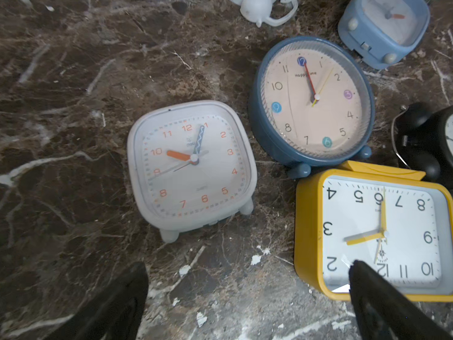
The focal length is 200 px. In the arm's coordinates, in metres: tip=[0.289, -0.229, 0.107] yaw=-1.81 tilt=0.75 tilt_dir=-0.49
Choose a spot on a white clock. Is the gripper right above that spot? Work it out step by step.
White clock: at (192, 166)
Where the gripper would land: (224, 244)
Gap right in the picture ≈ -0.031 m
Gap up in the picture ≈ 0.060 m
Picture right, in the arm's axes = (cos(yaw), sin(yaw)) = (cos(-1.81), sin(-1.81)) = (-0.237, -0.972)
Picture up, in the arm's axes = (-sin(yaw), cos(yaw)) = (0.972, -0.237)
Move = gap right × picture right + gap up × picture up = -0.031 × (-0.237, -0.972) + 0.060 × (0.972, -0.237) = (0.066, 0.016) m
Target = tip + move = (0.289, -0.229) + (0.066, 0.016) = (0.355, -0.213) m
Distance to move = √(0.066² + 0.016²) = 0.068 m
Lined up (within 0.02 m)? 0.068 ≥ 0.02, so no
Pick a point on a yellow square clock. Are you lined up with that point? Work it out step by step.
Yellow square clock: at (371, 215)
Where the gripper would land: (224, 244)
Gap right in the picture ≈ 0.131 m
Gap up in the picture ≈ 0.023 m
Picture right, in the arm's axes = (cos(yaw), sin(yaw)) = (cos(-1.81), sin(-1.81)) = (-0.237, -0.972)
Picture up, in the arm's axes = (-sin(yaw), cos(yaw)) = (0.972, -0.237)
Move = gap right × picture right + gap up × picture up = 0.131 × (-0.237, -0.972) + 0.023 × (0.972, -0.237) = (-0.009, -0.133) m
Target = tip + move = (0.289, -0.229) + (-0.009, -0.133) = (0.280, -0.362) m
Distance to move = √((-0.009)² + (-0.133)²) = 0.133 m
Lined up (within 0.02 m)? 0.133 ≥ 0.02, so no
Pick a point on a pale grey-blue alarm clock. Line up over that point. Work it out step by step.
Pale grey-blue alarm clock: at (312, 99)
Where the gripper would land: (224, 244)
Gap right in the picture ≈ 0.079 m
Gap up in the picture ≈ 0.126 m
Picture right, in the arm's axes = (cos(yaw), sin(yaw)) = (cos(-1.81), sin(-1.81)) = (-0.237, -0.972)
Picture up, in the arm's axes = (-sin(yaw), cos(yaw)) = (0.972, -0.237)
Move = gap right × picture right + gap up × picture up = 0.079 × (-0.237, -0.972) + 0.126 × (0.972, -0.237) = (0.104, -0.107) m
Target = tip + move = (0.289, -0.229) + (0.104, -0.107) = (0.393, -0.336) m
Distance to move = √(0.104² + (-0.107)²) = 0.149 m
Lined up before the move (within 0.02 m)? 0.149 ≥ 0.02, so no
